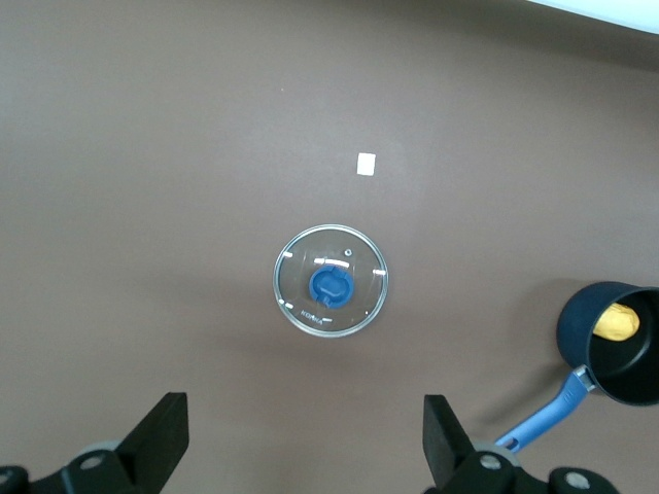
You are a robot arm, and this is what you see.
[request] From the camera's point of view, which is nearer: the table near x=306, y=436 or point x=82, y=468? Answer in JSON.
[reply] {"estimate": "point x=82, y=468"}
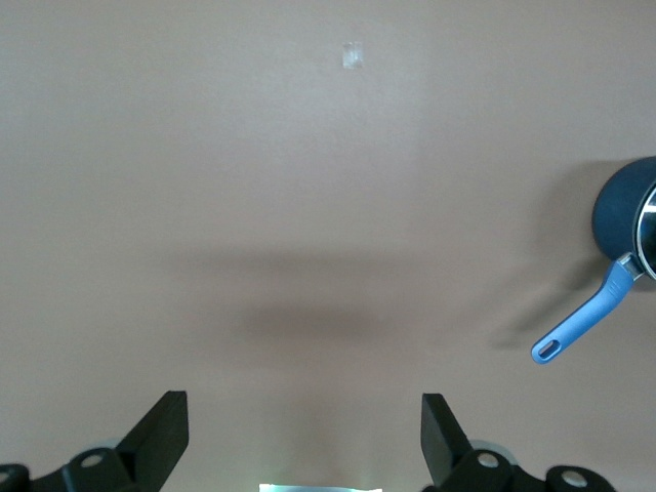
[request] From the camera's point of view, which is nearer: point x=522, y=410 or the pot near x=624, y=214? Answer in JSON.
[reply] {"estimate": "pot near x=624, y=214"}
